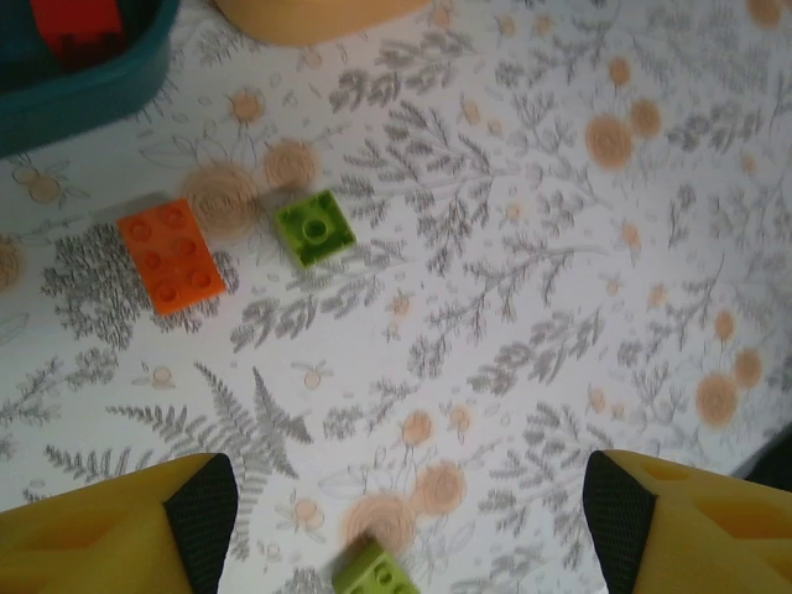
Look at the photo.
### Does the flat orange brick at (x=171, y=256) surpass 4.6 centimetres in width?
no

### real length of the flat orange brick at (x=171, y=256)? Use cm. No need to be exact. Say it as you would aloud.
five centimetres

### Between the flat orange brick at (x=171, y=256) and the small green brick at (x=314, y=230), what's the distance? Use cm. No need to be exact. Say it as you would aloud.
seven centimetres

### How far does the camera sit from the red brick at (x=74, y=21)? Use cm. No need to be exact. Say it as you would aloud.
twenty centimetres

